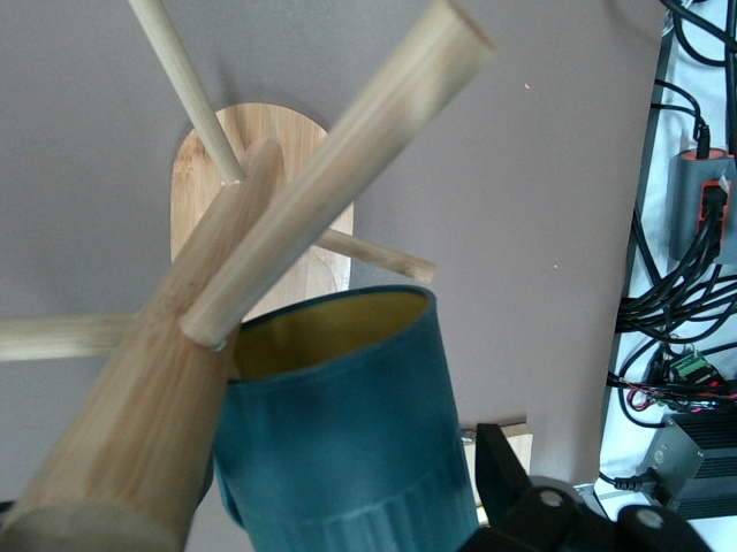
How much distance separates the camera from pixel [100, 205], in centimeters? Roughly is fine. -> 32
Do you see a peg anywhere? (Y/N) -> Y
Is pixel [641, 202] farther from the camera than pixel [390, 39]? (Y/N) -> Y
